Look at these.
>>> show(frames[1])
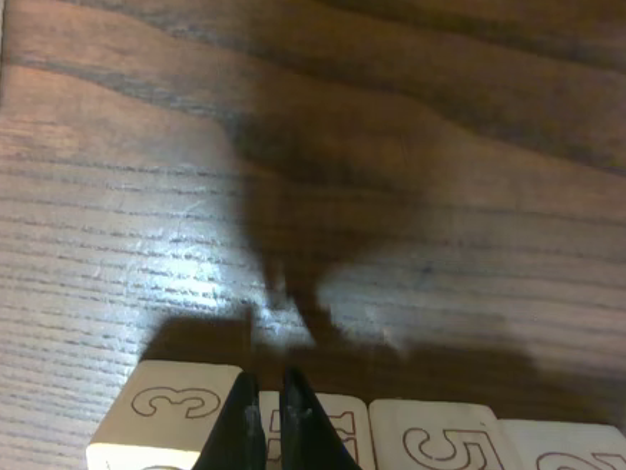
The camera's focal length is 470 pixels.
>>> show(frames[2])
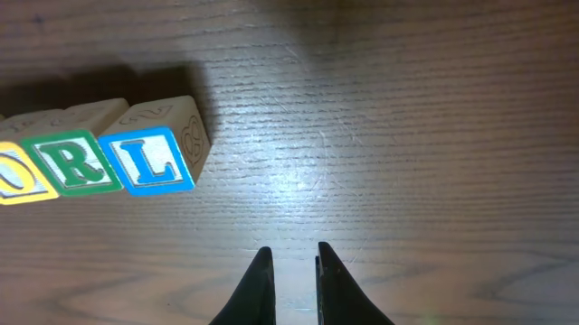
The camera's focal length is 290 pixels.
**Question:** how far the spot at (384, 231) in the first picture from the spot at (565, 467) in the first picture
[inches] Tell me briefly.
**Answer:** Somewhere around 2.5 inches.

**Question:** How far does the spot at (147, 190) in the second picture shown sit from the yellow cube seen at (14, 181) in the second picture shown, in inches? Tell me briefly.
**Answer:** Best guess: 2.2 inches.

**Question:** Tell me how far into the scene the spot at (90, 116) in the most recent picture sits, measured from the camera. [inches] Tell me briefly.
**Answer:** Depth: 4.7 inches.

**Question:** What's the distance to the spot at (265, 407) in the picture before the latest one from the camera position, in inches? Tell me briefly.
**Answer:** It's 4.4 inches away.

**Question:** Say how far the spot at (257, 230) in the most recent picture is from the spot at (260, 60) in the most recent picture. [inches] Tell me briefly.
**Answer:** About 4.0 inches apart.

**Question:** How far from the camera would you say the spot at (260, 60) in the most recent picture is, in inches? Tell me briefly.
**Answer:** Approximately 4.8 inches.

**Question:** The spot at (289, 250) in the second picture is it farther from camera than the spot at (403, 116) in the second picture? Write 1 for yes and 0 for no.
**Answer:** 1

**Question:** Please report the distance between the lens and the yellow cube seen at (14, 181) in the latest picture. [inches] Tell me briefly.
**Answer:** Around 4.8 inches.

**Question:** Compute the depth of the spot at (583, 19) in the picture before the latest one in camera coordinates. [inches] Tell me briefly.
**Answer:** Somewhere near 3.7 inches.

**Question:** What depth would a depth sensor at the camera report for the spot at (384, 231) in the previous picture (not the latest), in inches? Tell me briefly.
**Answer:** The depth is 4.2 inches.

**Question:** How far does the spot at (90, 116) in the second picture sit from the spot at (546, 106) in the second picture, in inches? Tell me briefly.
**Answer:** My estimate is 7.8 inches.

